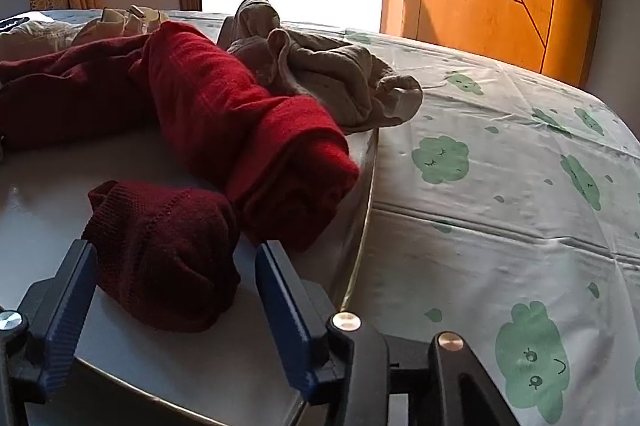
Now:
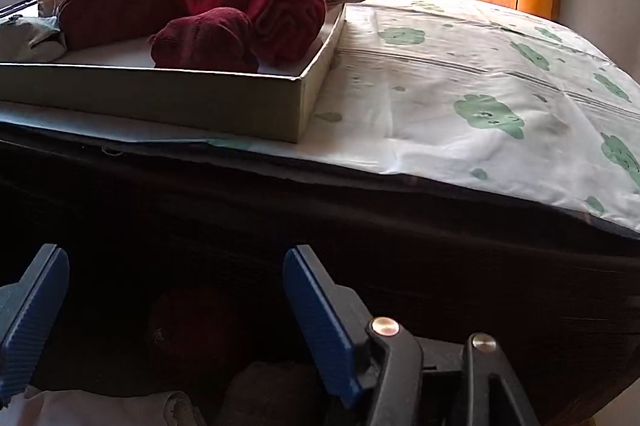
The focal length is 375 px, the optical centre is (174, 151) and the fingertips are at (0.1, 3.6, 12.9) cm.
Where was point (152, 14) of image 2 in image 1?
[113, 111]
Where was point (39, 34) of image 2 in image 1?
out of view
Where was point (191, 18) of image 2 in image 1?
[139, 209]
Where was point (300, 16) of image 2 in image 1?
[318, 201]
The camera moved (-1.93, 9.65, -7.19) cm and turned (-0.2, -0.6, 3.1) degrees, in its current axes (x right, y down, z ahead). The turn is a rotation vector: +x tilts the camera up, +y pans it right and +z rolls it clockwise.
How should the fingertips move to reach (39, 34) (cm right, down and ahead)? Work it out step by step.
In image 1: out of view, so can't triangulate
Depth by eye ~ 27.9 cm
Right of the camera ~ -10.9 cm
Down from the camera ~ -9.5 cm
Offset = (right, down, depth) - fingertips = (-10.9, -9.5, 27.9) - (0.1, 3.6, 12.9) = (-11.0, -13.1, 15.0) cm
If I closed now, would that point be between the fingertips? no
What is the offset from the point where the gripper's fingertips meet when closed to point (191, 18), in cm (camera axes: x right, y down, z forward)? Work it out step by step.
In image 1: (139, 209)
Lens distortion: small
Without the rotation = (139, 209) rotated by (0.2, 0.6, -3.1) degrees = (146, 209)
Shift in y = 209 - 18 = 191 px
Pixels from centre = 209 - 151 = 58 px
Depth = (focal length * move down - pixels from centre * move ahead) / shift = (375 * 9.65 - 58 * (-7.19)) / 191 = (3618.75 - (-417.02)) / 191 = 4035.77 / 191 = 21.1 cm
Right of the camera ~ 1.0 cm
Down from the camera ~ -7.9 cm
Offset = (right, down, depth) - fingertips = (1.0, -7.9, 21.1) - (0.1, 3.6, 12.9) = (0.9, -11.5, 8.2) cm
If I closed now, would that point be between the fingertips? no
